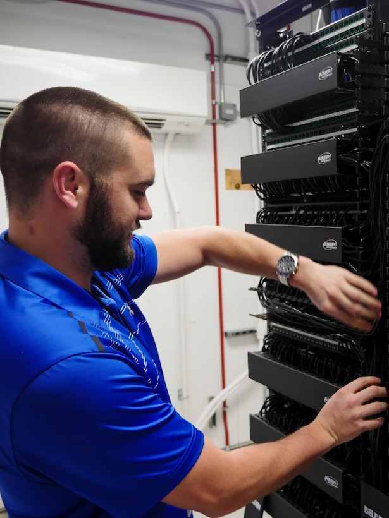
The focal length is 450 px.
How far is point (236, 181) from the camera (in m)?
2.67
